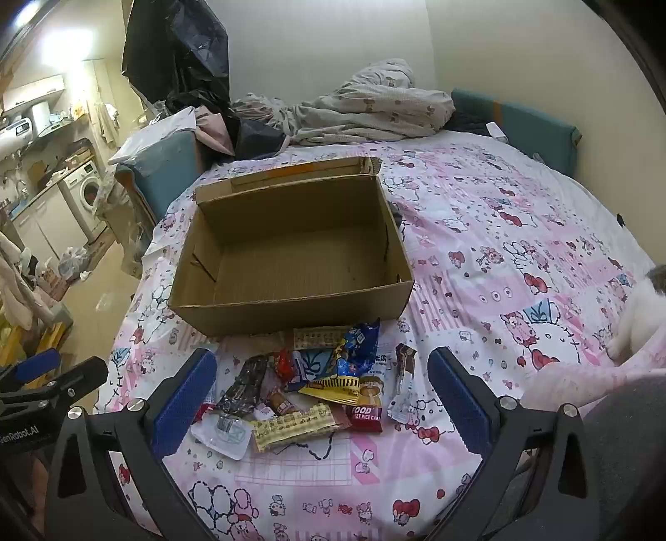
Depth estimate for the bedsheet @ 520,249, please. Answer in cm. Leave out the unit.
36.0
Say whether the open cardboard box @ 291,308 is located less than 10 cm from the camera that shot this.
no
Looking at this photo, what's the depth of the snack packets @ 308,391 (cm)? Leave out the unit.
25.5
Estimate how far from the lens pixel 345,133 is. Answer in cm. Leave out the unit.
93.4
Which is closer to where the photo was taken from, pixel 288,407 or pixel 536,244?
pixel 288,407
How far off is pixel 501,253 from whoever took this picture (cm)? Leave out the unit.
35.7
